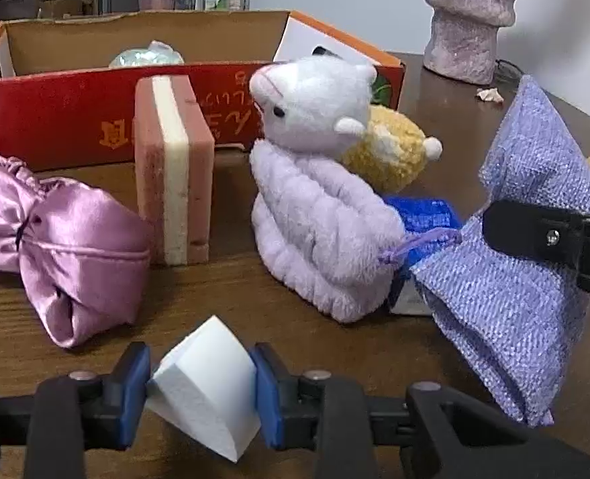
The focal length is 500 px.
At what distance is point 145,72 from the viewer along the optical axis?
301mm

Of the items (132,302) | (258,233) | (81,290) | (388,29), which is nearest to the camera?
(81,290)

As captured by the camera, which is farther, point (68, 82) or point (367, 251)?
point (68, 82)

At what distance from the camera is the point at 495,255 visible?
19.0 centimetres

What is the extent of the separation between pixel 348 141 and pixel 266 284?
8.3 centimetres

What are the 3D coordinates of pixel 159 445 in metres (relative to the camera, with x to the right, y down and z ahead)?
(-0.047, 0.076, 0.169)

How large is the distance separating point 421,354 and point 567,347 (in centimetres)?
8.1

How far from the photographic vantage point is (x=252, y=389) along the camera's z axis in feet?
0.447

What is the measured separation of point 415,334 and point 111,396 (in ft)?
0.566

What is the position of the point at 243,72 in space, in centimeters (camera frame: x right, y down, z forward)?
(-3.3, -11.5, 33.2)

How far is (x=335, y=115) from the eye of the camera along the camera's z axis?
240 millimetres

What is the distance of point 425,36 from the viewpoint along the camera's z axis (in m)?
1.070

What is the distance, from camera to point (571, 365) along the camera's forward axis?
234mm

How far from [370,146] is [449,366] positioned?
14.2cm

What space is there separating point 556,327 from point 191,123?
0.603 feet

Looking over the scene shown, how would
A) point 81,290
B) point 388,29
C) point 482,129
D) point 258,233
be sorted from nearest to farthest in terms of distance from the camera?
point 81,290 → point 258,233 → point 482,129 → point 388,29

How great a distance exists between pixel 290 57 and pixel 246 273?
14.50 inches

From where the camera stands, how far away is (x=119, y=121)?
315 millimetres

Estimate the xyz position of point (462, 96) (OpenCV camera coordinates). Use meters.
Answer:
(0.224, -0.182, 0.612)

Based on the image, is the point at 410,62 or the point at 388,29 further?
the point at 388,29

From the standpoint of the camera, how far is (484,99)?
0.608m

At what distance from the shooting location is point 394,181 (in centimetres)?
31.8
